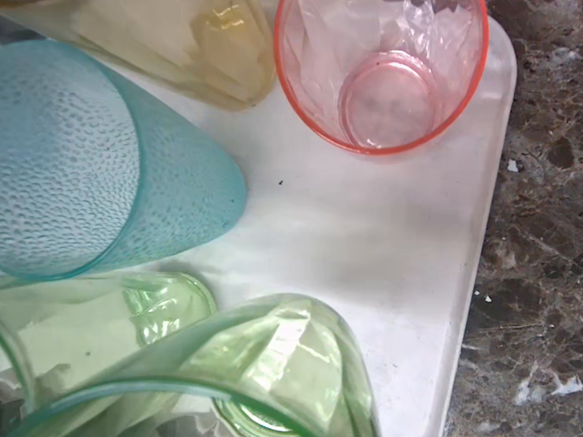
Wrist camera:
Let me know the depth of the spot at (267, 284). I need it in centimeters. No need to be exact. Tell me briefly.

Depth: 26cm.

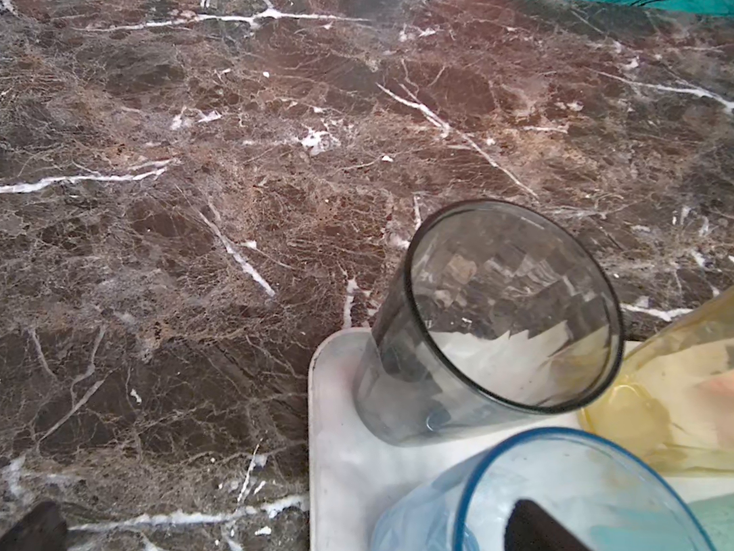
Let me know the depth of the spot at (592, 318). I need it in centimeters. No need to be exact. Tell me briefly.

Depth: 20cm.

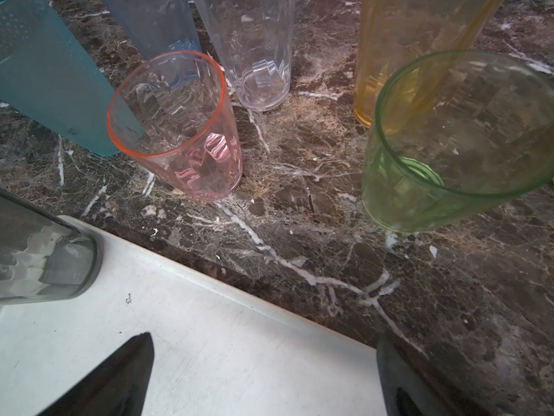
Let me know the depth of the spot at (190, 307). I need it in centimeters. No need to be exact. Tell me briefly.

Depth: 19cm.

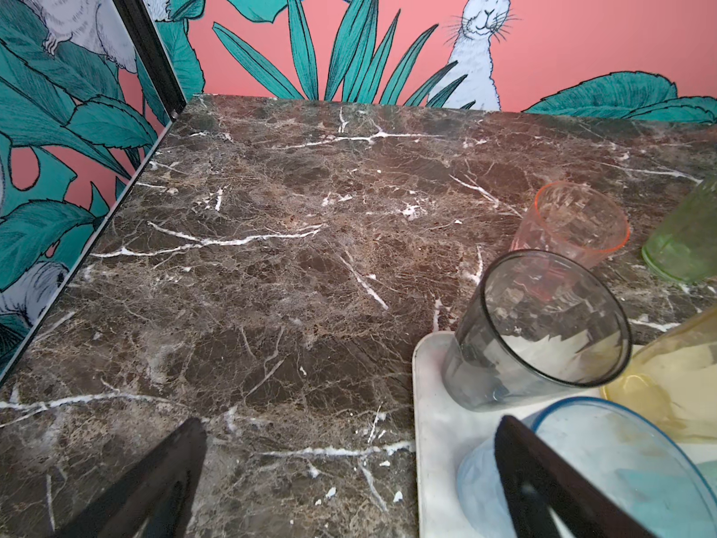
Let me know the depth of the spot at (240, 41). I need it in centimeters. No need to be exact. Tell me briefly.

Depth: 49cm.

